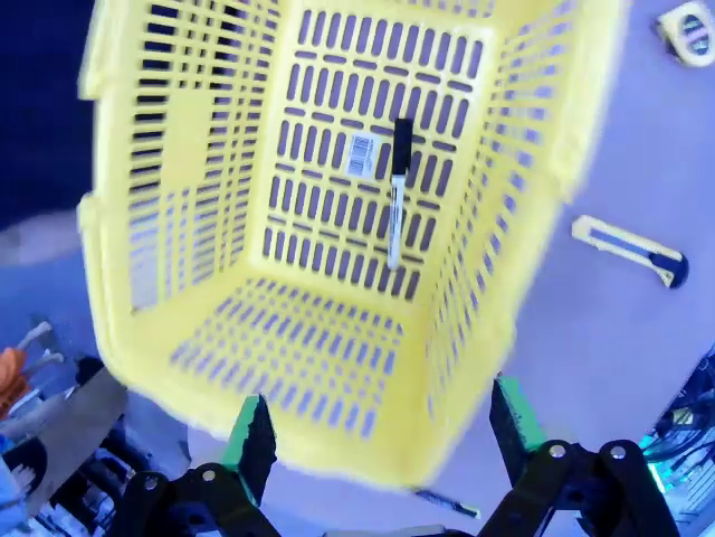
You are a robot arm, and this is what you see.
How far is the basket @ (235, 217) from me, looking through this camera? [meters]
0.37
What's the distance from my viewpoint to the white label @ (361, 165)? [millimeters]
352
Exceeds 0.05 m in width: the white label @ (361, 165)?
No.
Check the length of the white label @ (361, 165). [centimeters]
4
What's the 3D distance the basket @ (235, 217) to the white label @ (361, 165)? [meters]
0.13
